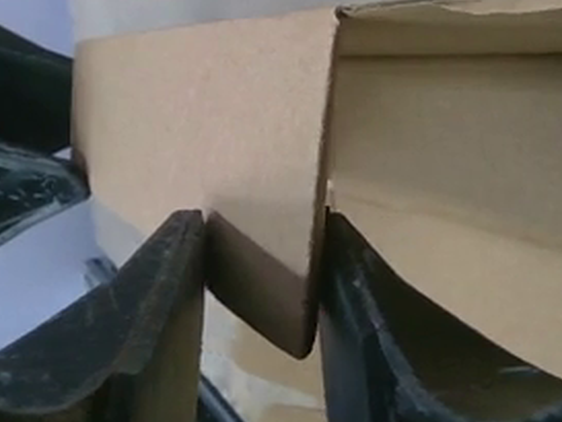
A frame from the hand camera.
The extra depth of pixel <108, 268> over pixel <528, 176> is 54 centimeters.
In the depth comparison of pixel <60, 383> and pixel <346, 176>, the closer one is pixel <60, 383>.
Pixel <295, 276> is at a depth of 12 centimeters.
